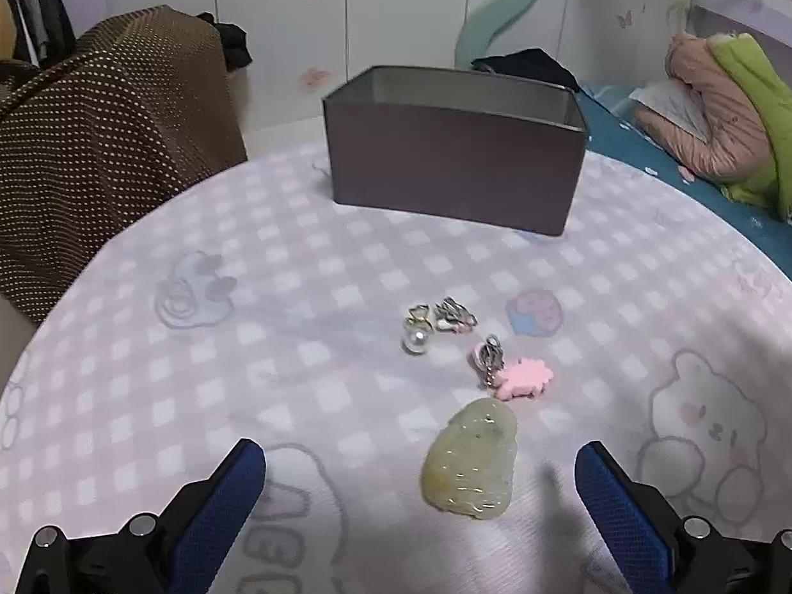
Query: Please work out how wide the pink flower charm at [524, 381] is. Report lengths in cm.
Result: about 1.6 centimeters
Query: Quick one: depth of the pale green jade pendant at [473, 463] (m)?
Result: about 0.124 meters
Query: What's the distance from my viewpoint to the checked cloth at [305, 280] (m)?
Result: about 0.188 meters
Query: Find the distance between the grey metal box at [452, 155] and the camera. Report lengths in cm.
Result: about 19.1 centimeters
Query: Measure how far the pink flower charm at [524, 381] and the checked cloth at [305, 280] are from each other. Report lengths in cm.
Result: about 11.4 centimeters
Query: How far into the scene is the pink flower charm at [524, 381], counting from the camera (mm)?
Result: about 147 millimeters
